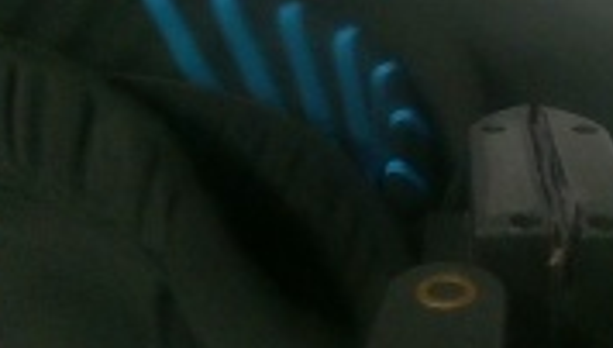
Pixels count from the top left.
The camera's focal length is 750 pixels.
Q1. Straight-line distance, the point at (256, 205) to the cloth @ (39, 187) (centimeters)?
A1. 4.1

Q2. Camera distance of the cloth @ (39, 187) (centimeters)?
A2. 15.1

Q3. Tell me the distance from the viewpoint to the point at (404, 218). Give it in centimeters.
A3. 13.4

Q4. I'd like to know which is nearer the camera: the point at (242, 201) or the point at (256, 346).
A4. point at (256, 346)

